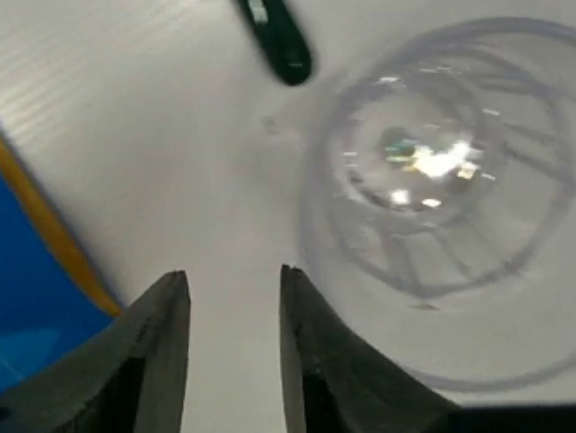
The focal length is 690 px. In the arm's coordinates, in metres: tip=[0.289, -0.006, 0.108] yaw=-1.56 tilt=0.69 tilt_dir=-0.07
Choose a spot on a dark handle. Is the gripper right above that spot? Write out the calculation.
Dark handle: pixel (260, 0)
Spot straight below the gripper: (225, 209)
Offset right in the picture ≈ 0.012 m
Offset up in the picture ≈ 0.067 m
Picture right, in the arm's axes = (cos(yaw), sin(yaw)) = (cos(-1.56), sin(-1.56)) = (0.011, -1.000)
Picture up, in the arm's axes = (-sin(yaw), cos(yaw)) = (1.000, 0.011)
Move = offset right × picture right + offset up × picture up = 0.012 × (0.011, -1.000) + 0.067 × (1.000, 0.011) = (0.067, -0.011) m
Target = tip + move = (0.289, -0.006) + (0.067, -0.011) = (0.356, -0.017) m
Distance to move = √(0.067² + (-0.011)²) = 0.068 m
Lined up (within 0.02 m)? 0.068 ≥ 0.02, so no
